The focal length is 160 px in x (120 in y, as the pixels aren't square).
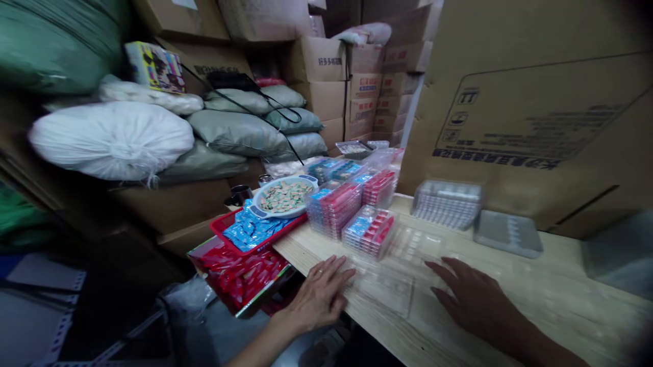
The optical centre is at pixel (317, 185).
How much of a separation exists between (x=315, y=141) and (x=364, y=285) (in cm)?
116.6

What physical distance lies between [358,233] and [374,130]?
2025mm

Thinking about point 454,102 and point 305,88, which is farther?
point 305,88

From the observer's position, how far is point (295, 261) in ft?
1.416

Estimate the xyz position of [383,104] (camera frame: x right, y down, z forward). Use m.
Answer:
(0.728, -1.185, 1.782)

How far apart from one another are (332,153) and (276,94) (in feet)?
2.440

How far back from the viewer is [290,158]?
3.811 feet

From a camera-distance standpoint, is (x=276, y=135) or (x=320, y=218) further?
(x=276, y=135)

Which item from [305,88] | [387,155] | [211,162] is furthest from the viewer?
[305,88]

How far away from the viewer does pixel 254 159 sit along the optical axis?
3.481 feet

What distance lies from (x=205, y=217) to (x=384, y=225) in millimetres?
1110

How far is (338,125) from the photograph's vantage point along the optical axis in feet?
4.965

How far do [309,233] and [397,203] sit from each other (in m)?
0.383

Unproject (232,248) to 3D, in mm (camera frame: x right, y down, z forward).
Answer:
(-221, 220, 426)

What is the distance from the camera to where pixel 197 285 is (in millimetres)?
948

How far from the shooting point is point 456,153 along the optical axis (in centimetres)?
46.3

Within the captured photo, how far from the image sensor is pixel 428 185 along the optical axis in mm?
524

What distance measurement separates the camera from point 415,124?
0.476 metres

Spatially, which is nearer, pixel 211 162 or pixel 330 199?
pixel 330 199

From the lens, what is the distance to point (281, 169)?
116.8 centimetres

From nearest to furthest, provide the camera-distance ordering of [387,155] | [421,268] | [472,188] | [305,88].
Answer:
[421,268] → [472,188] → [387,155] → [305,88]

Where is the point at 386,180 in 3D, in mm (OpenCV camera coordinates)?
(206, -19, 481)

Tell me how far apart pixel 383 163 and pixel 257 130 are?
0.713 meters
